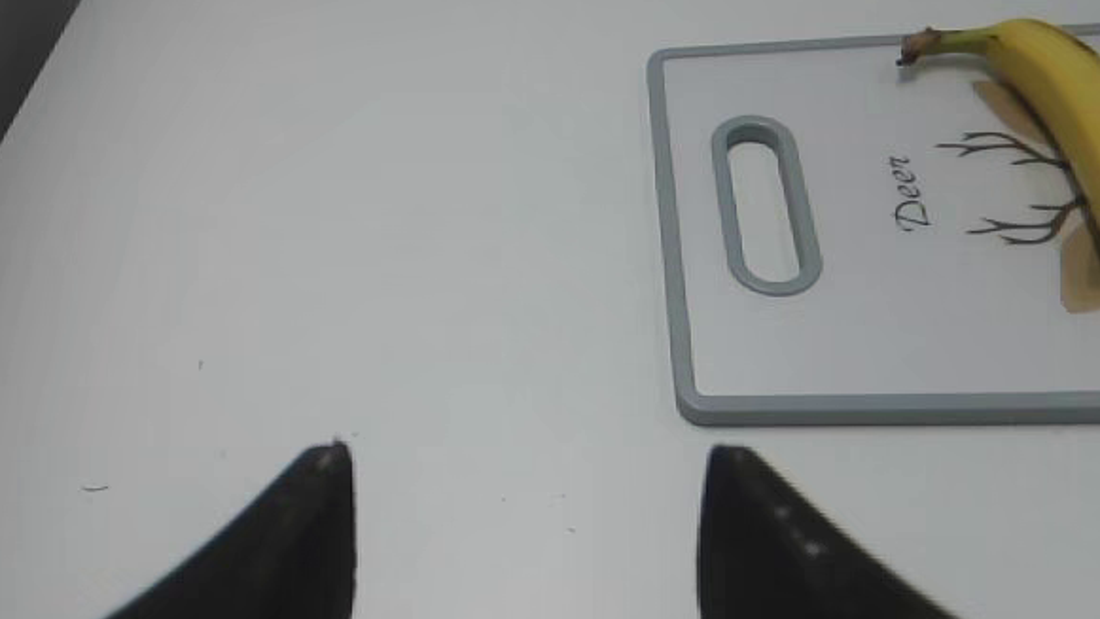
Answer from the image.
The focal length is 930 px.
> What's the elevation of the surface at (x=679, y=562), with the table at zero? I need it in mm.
0 mm
